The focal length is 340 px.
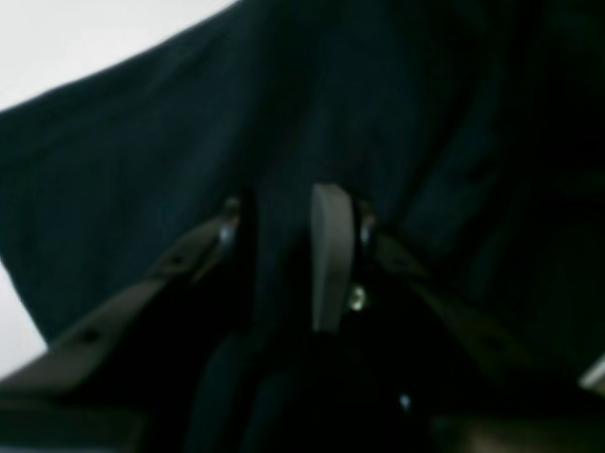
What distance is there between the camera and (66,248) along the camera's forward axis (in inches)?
6.40

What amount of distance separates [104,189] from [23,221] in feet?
0.14

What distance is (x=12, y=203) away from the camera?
0.16 m

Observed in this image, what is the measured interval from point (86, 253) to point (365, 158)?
0.466 feet

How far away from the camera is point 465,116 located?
16.3 centimetres

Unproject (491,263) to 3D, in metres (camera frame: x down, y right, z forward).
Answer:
(0.016, 0.081, 0.151)

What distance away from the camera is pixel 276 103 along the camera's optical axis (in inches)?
6.50

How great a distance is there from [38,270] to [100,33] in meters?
0.12

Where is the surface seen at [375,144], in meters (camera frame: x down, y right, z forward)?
(-0.039, 0.034, 0.163)

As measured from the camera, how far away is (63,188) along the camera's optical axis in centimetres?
16.7

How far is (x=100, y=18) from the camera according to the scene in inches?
6.89

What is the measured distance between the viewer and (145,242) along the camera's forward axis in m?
0.16

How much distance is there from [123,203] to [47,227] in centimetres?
3.9

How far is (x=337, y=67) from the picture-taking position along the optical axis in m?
0.17

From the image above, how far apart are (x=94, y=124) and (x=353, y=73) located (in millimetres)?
135

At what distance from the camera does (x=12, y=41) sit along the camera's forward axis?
0.17 metres

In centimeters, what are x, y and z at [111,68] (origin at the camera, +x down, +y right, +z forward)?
(-8.1, -9.8, 17.1)

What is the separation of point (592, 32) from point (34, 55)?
28.9cm
